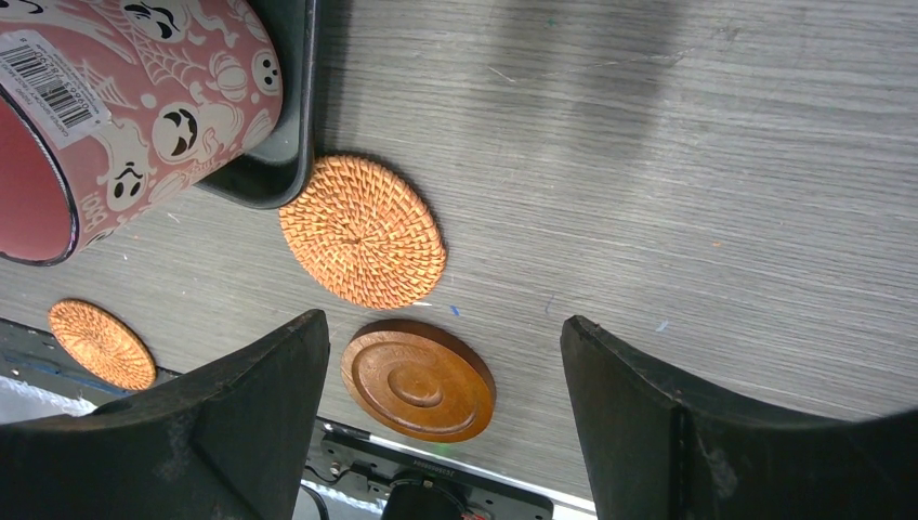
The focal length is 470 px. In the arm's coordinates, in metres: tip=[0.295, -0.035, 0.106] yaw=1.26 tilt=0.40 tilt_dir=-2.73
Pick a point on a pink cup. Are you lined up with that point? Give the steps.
Pink cup: at (142, 92)
Going straight down, the gripper lands at: (501, 197)
Error right in the image ≈ -0.106 m
Error up in the image ≈ 0.062 m
Image right, in the arm's axes = (cos(yaw), sin(yaw)) = (cos(1.26), sin(1.26)) = (0.306, 0.952)
Image up, in the arm's axes = (-sin(yaw), cos(yaw)) = (-0.952, 0.306)
Move = error right * image right + error up * image up = -0.106 * (0.306, 0.952) + 0.062 * (-0.952, 0.306) = (-0.091, -0.082) m
Target = tip + move = (0.295, -0.035) + (-0.091, -0.082) = (0.204, -0.117) m
Distance to move = sqrt((-0.091)^2 + (-0.082)^2) = 0.122 m
Lined up (within 0.02 m)? 0.122 >= 0.02, so no
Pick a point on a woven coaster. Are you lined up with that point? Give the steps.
Woven coaster: at (362, 235)
Going straight down, the gripper lands at: (501, 197)
Error right in the image ≈ -0.075 m
Error up in the image ≈ -0.030 m
Image right, in the arm's axes = (cos(yaw), sin(yaw)) = (cos(1.26), sin(1.26)) = (0.306, 0.952)
Image up, in the arm's axes = (-sin(yaw), cos(yaw)) = (-0.952, 0.306)
Move = error right * image right + error up * image up = -0.075 * (0.306, 0.952) + (-0.030) * (-0.952, 0.306) = (0.006, -0.081) m
Target = tip + move = (0.295, -0.035) + (0.006, -0.081) = (0.301, -0.116) m
Distance to move = sqrt(0.006^2 + (-0.081)^2) = 0.081 m
Lined up (within 0.02 m)? 0.081 >= 0.02, so no
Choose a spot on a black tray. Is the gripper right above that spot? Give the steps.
Black tray: at (262, 179)
Going straight down, the gripper lands at: (501, 197)
Error right in the image ≈ -0.129 m
Error up in the image ≈ 0.000 m
Image right, in the arm's axes = (cos(yaw), sin(yaw)) = (cos(1.26), sin(1.26)) = (0.306, 0.952)
Image up, in the arm's axes = (-sin(yaw), cos(yaw)) = (-0.952, 0.306)
Move = error right * image right + error up * image up = -0.129 * (0.306, 0.952) + 0.000 * (-0.952, 0.306) = (-0.039, -0.123) m
Target = tip + move = (0.295, -0.035) + (-0.039, -0.123) = (0.256, -0.158) m
Distance to move = sqrt((-0.039)^2 + (-0.123)^2) = 0.129 m
Lined up (within 0.02 m)? 0.129 >= 0.02, so no
